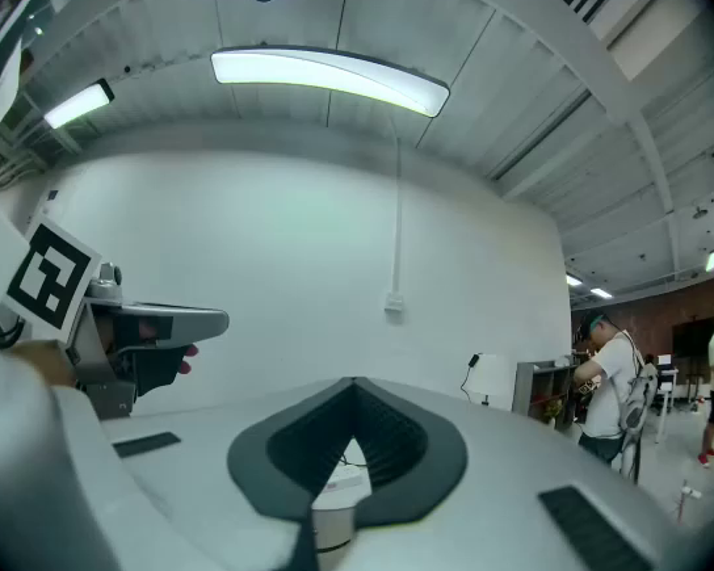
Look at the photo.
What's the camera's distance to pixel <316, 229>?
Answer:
1040 mm
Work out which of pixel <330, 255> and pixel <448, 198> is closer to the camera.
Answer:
pixel <330, 255>
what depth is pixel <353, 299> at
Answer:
1005 mm
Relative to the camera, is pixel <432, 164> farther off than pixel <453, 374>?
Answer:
yes
